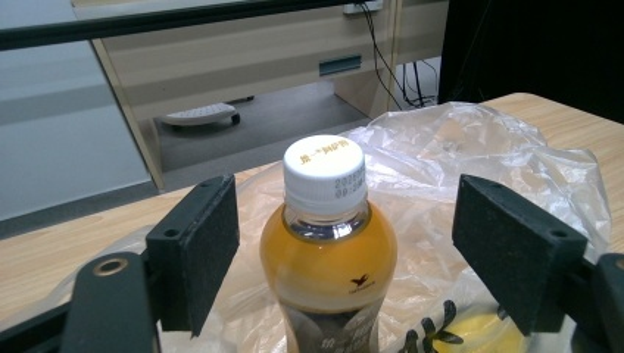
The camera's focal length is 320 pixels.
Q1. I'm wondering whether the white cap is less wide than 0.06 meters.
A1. Yes

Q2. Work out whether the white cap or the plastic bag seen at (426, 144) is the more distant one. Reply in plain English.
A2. The plastic bag.

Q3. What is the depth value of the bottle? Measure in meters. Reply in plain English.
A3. That's 0.12 meters.

